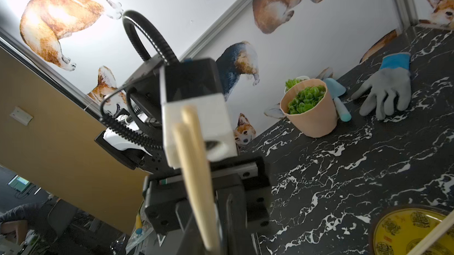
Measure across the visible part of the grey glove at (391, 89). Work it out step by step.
Real size: about 12.2 cm
Edge pixels: (373, 74), (408, 104)
Apparent size = sqrt((408 - 373)^2 + (104 - 74)^2) = 46 px
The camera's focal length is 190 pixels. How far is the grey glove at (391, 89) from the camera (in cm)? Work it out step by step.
Depth = focal length * real size / apparent size = 190 * 12.2 / 46 = 50.4 cm
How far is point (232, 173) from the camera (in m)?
0.148
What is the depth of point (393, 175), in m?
0.384
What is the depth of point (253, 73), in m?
0.690
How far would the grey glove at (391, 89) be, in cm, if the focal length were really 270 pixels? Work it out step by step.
Depth = focal length * real size / apparent size = 270 * 12.2 / 46 = 71.6 cm
